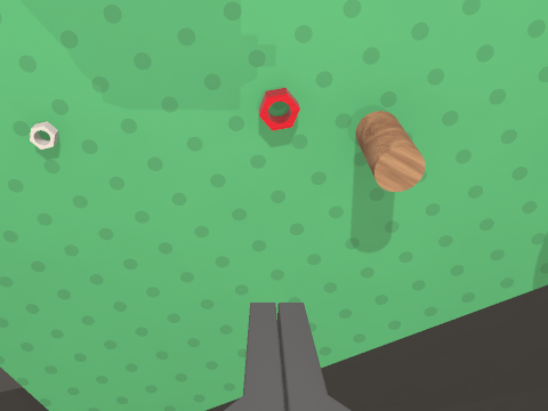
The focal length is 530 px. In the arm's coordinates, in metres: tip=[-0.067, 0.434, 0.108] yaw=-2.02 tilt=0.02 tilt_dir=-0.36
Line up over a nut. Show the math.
Nut: at (283, 119)
Spot straight below the gripper: (255, 93)
Gap right in the image ≈ 0.015 m
Gap up in the image ≈ -0.013 m
Image right, in the arm's axes = (cos(yaw), sin(yaw)) = (cos(-2.02), sin(-2.02)) = (-0.434, -0.901)
Image up, in the arm's axes = (-sin(yaw), cos(yaw)) = (0.901, -0.434)
Move = gap right * image right + gap up * image up = 0.015 * (-0.434, -0.901) + (-0.013) * (0.901, -0.434) = (-0.018, -0.008) m
New position = tip + move = (-0.067, 0.434) + (-0.018, -0.008) = (-0.085, 0.426) m
Distance to move = sqrt((-0.018)^2 + (-0.008)^2) = 0.01970 m
Lined up before moving (within 0.02 m)? 0.01970 < 0.02, so yes
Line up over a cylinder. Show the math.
Cylinder: at (389, 152)
Spot straight below the gripper: (255, 93)
Gap right in the image ≈ 0.063 m
Gap up in the image ≈ -0.013 m
Image right, in the arm's axes = (cos(yaw), sin(yaw)) = (cos(-2.02), sin(-2.02)) = (-0.434, -0.901)
Image up, in the arm's axes = (-sin(yaw), cos(yaw)) = (0.901, -0.434)
Move = gap right * image right + gap up * image up = 0.063 * (-0.434, -0.901) + (-0.013) * (0.901, -0.434) = (-0.039, -0.051) m
New position = tip + move = (-0.067, 0.434) + (-0.039, -0.051) = (-0.106, 0.383) m
Distance to move = sqrt((-0.039)^2 + (-0.051)^2) = 0.064 m
Lined up before moving (within 0.02 m)? 0.064 >= 0.02, so no
